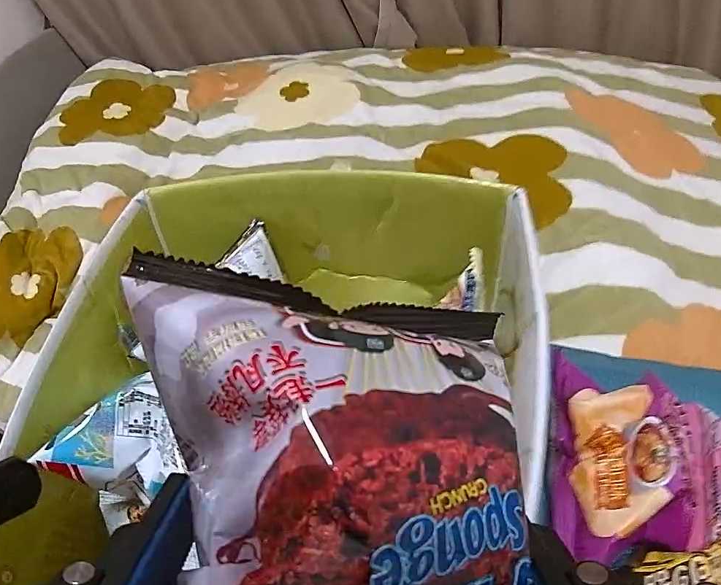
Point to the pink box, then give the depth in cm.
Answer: This photo doesn't show any pink box.
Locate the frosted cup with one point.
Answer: This photo doesn't show any frosted cup.
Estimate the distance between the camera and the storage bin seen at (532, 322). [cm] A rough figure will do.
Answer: Close to 19 cm.
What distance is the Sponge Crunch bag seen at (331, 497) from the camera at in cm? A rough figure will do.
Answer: Roughly 7 cm.
